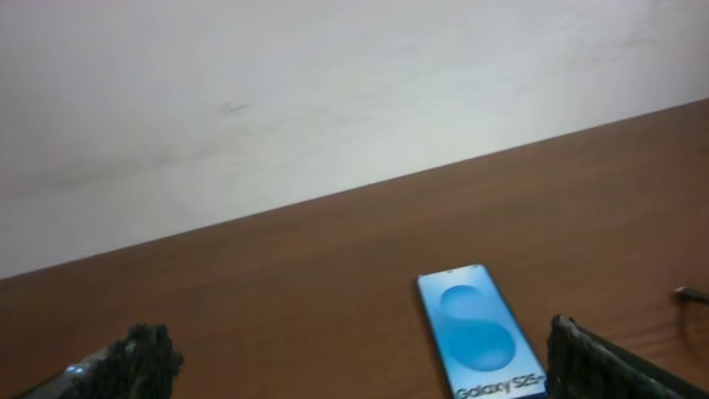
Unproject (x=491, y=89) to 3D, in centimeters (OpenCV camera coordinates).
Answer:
(21.9, -17.6, 63.1)

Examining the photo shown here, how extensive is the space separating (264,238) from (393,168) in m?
0.238

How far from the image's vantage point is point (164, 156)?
58.4 cm

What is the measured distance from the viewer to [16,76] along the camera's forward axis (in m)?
0.508

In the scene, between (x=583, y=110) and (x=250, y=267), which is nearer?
(x=250, y=267)

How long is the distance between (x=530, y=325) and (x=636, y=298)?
103 millimetres

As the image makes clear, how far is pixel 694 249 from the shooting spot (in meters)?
0.393

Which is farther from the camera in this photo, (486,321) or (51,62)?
(51,62)

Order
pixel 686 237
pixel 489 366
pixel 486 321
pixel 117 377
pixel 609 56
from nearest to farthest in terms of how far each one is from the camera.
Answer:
pixel 117 377, pixel 489 366, pixel 486 321, pixel 686 237, pixel 609 56

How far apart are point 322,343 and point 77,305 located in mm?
356

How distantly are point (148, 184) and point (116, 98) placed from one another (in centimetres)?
12.9

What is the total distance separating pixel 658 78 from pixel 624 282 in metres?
0.503

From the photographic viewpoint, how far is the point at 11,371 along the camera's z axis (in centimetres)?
43.2

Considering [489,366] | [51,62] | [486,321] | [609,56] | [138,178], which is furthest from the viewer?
[609,56]

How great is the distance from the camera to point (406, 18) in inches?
22.10

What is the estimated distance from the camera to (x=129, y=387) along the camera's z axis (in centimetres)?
8.0

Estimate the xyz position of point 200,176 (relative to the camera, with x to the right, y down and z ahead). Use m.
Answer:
(-0.233, -0.035, 0.606)

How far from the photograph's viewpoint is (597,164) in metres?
0.580

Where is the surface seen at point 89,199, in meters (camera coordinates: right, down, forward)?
(-0.392, 0.000, 0.590)

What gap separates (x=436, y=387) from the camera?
32.0cm

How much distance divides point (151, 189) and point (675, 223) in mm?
689

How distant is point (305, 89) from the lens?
0.578m

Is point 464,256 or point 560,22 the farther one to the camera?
point 560,22
